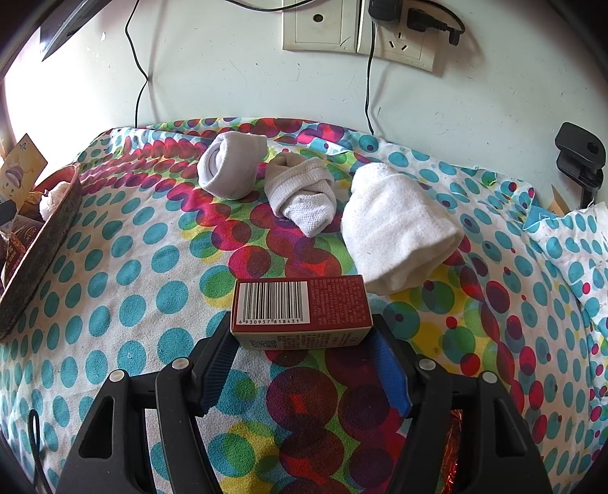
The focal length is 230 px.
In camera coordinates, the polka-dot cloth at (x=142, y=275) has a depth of 142 millimeters.
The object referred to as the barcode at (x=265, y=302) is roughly 31 millimeters long.
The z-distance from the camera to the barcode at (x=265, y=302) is 101 millimeters.
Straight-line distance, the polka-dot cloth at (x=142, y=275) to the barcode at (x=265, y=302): 109 millimeters.
